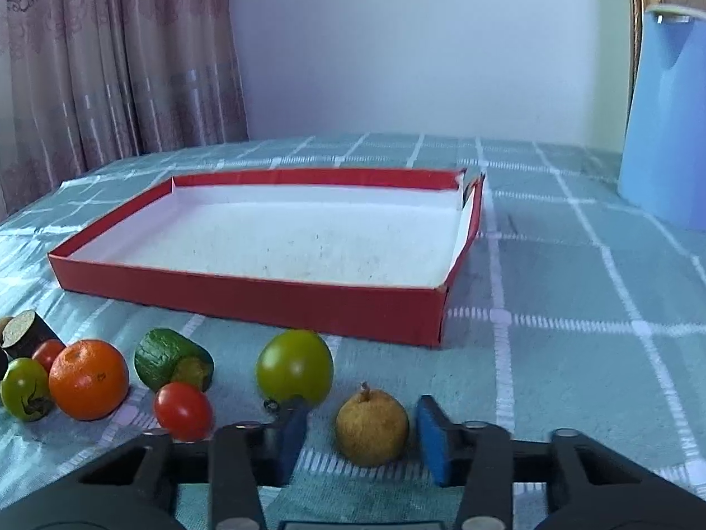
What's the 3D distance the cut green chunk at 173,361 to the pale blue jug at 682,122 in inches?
18.3 inches.
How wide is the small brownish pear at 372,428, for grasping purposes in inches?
1.1 inches.
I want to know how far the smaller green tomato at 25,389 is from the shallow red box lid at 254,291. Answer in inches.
5.6 inches.
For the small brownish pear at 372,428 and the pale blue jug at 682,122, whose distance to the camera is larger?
The pale blue jug.
